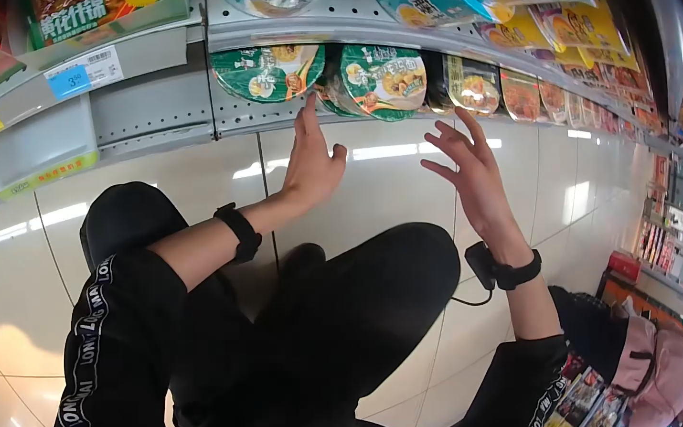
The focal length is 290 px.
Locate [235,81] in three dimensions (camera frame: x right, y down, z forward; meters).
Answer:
(-0.112, -0.149, 0.285)

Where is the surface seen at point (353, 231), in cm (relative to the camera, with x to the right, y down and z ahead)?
(3.5, 5.0, 84.0)

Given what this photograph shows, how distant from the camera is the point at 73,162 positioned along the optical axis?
315mm

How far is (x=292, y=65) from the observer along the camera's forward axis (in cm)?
30.8

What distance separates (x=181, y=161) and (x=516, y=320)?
73.8 cm

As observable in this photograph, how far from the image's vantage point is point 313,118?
386 mm

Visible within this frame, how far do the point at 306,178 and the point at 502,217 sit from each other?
0.780 feet

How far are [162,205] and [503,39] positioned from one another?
0.487m

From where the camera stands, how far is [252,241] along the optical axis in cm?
32.2

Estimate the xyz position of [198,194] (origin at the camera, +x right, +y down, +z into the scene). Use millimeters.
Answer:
(-372, -54, 700)

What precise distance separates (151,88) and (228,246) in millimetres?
347

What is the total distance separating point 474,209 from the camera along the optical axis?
0.332 meters

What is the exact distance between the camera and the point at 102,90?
35.1 centimetres

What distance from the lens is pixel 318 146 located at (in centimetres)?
37.1

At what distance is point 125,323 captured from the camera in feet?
0.633

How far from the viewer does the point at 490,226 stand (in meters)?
0.311

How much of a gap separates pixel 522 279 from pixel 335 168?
0.929 feet
